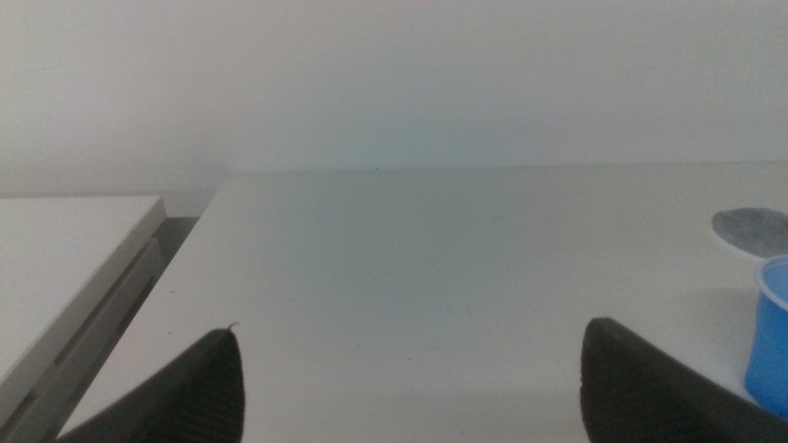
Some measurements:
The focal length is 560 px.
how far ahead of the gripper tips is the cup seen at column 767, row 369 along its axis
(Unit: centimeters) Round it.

15 centimeters

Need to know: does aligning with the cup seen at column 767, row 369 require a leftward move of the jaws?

Nope

